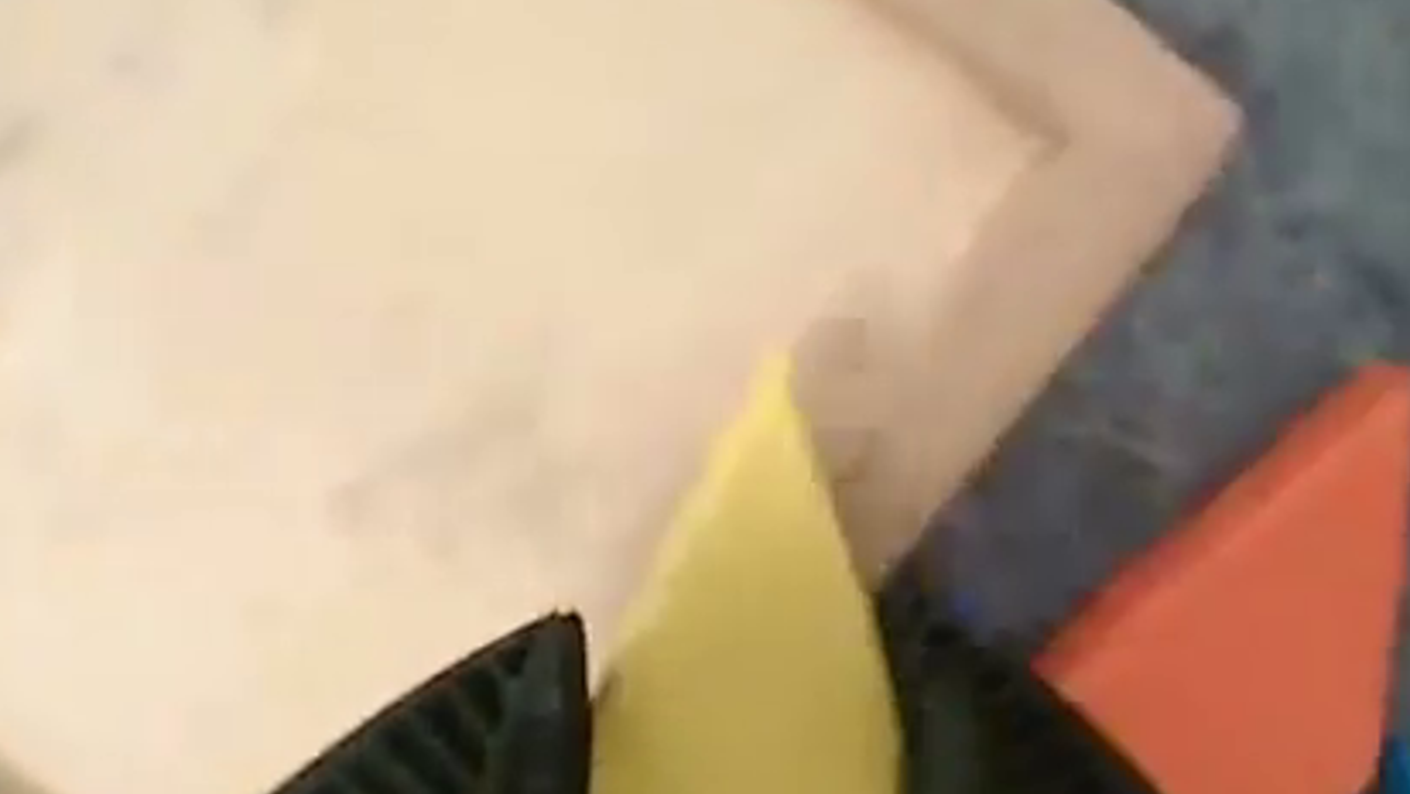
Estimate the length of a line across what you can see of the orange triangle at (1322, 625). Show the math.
Physical size ≈ 2.2 cm
Edge pixels: (1203, 500), (1387, 693)
Apparent size = √((1387 − 1203)² + (693 − 500)²) = 267 px
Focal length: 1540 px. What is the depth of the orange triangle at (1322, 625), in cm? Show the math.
Depth = focal length × physical size ÷ apparent size = 1540 × 2.2 ÷ 267 = 12.7 cm
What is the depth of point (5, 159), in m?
0.124
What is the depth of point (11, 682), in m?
0.132
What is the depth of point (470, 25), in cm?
12.3
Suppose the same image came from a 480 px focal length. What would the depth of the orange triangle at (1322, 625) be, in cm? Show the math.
Depth = focal length × physical size ÷ apparent size = 480 × 2.2 ÷ 267 = 4.0 cm
